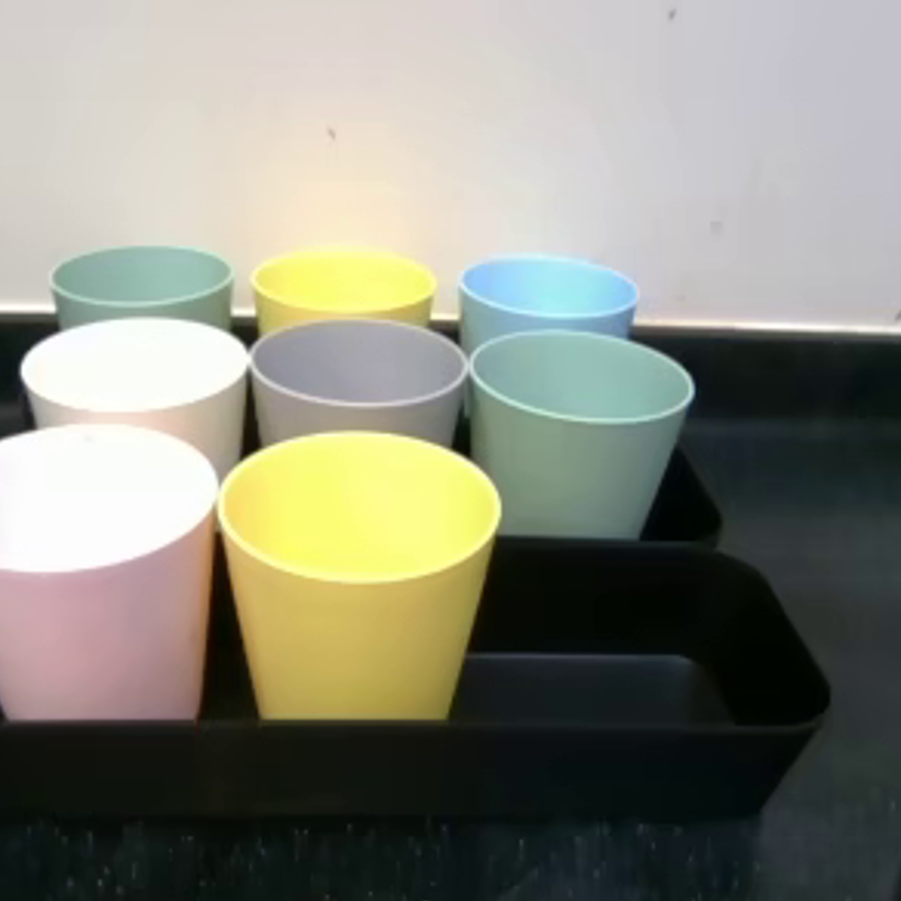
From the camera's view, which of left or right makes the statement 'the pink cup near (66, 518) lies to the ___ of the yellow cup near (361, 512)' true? left
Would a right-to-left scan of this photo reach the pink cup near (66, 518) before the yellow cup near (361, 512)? no
